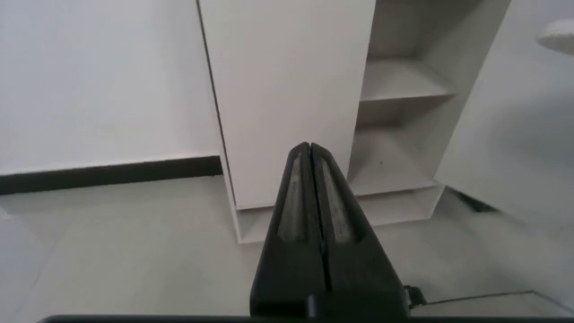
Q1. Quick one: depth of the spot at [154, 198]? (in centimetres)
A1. 71.0 centimetres

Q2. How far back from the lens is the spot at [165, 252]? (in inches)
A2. 23.4 inches

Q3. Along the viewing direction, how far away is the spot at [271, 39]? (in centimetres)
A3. 38.4 centimetres

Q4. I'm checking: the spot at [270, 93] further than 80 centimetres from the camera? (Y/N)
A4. N

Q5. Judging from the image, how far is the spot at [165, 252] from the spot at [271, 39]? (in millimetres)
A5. 462 millimetres

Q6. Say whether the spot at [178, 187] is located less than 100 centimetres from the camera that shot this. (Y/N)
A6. Y

